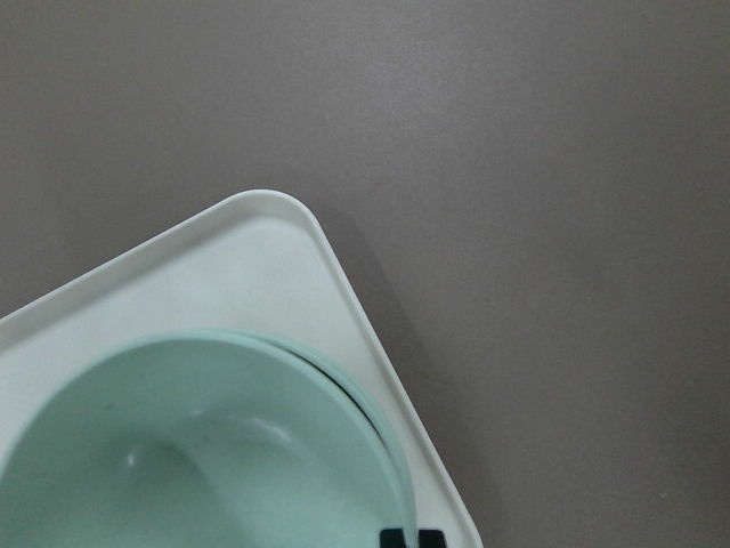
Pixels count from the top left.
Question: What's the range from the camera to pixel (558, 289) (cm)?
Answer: 25.2

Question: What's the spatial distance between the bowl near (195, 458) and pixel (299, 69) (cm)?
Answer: 20.5

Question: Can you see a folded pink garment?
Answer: no

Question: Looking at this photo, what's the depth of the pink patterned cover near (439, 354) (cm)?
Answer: no pink patterned cover visible

